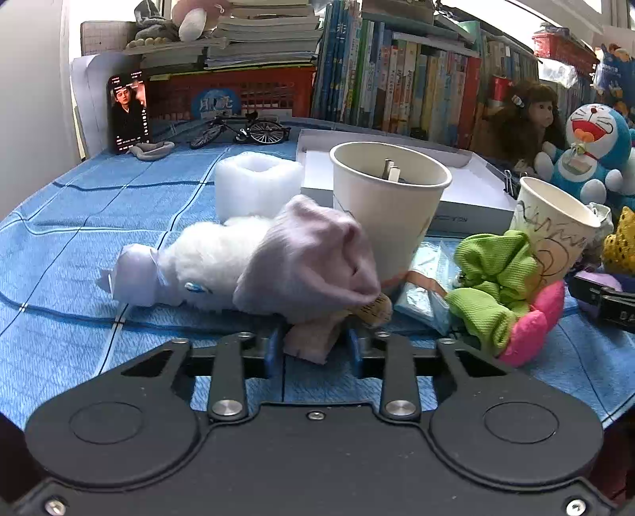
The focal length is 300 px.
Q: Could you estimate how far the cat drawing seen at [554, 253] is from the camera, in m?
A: roughly 0.157 meters
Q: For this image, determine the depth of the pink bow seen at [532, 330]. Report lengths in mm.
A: roughly 129 millimeters
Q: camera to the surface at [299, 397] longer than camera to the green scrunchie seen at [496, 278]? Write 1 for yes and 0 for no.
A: 0
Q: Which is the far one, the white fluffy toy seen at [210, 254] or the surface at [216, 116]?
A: the surface at [216, 116]
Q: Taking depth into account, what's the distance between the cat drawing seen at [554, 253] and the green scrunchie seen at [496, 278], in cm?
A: roughly 4.9 centimeters
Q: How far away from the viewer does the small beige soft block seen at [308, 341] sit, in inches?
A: roughly 6.0 inches
